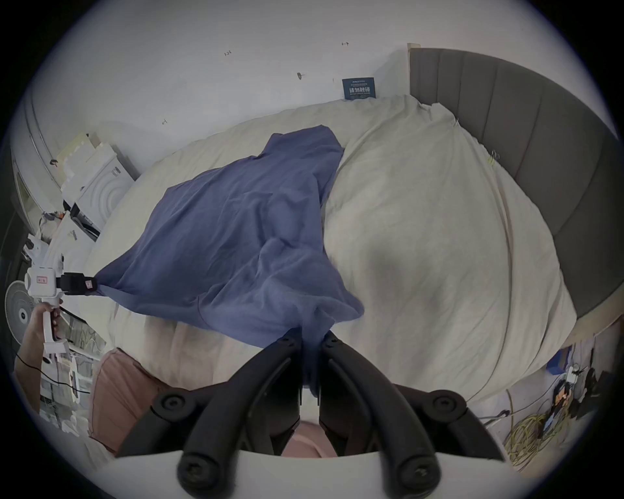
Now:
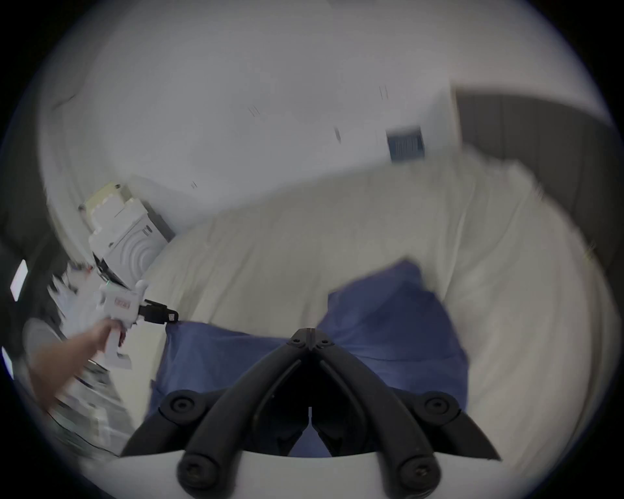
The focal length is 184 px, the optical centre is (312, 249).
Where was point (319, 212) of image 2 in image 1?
[276, 128]
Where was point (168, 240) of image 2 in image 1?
[134, 179]
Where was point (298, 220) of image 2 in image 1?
[259, 133]
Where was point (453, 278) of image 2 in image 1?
[360, 147]
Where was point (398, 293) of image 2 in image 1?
[320, 151]
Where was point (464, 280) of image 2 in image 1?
[367, 148]
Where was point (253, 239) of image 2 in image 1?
[222, 148]
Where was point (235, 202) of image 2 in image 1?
[202, 135]
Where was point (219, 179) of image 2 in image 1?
[190, 114]
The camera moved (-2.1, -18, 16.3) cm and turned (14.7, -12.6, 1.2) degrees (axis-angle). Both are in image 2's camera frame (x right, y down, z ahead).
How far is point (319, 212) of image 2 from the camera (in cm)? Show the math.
In image 1: (276, 128)
Lens distortion: too large to triangulate
Depth ≈ 53.4 cm
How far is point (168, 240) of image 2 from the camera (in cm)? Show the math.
In image 1: (134, 179)
Lens distortion: too large to triangulate
Depth ≈ 132.7 cm
